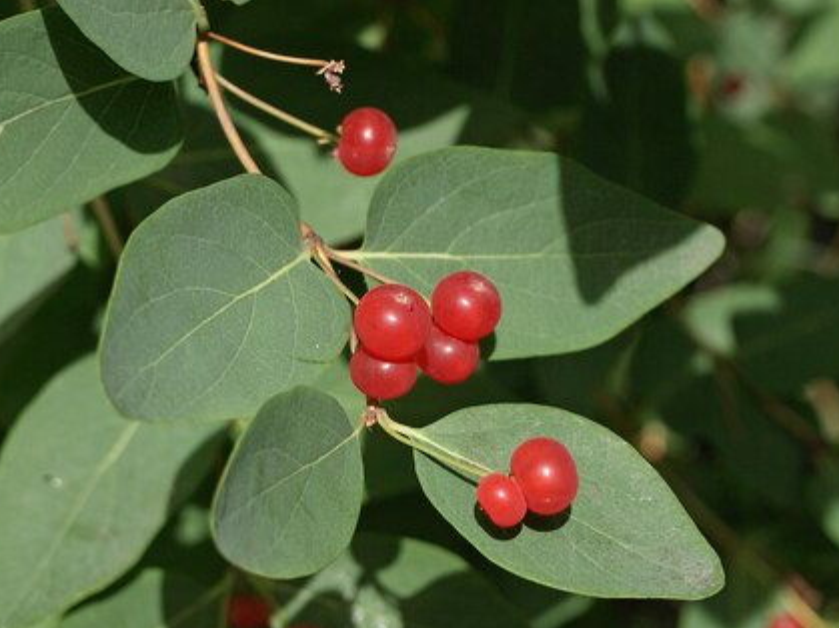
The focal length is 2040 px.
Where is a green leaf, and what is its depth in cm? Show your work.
Position in the image: (533, 245)
Endpoints: (373, 209), (693, 277)
Apparent size = √((693 − 373)² + (277 − 209)²) = 327 px
True size ≈ 3.5 cm
Depth = focal length × true size / apparent size = 2040 × 3.5 / 327 = 21.8 cm
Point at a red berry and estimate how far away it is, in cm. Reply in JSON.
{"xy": [545, 475], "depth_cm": 20.2}
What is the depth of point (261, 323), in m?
0.206
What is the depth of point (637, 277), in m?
0.220
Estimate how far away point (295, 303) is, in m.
0.208
